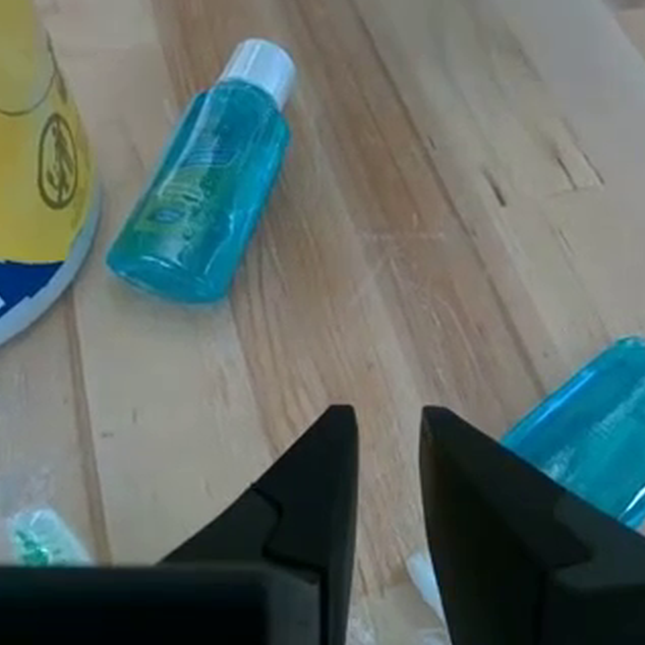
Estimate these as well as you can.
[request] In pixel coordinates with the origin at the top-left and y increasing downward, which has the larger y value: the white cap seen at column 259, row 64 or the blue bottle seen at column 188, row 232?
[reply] the blue bottle
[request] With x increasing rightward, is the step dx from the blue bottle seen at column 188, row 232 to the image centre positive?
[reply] yes
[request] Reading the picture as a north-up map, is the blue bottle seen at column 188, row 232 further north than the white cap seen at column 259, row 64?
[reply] no
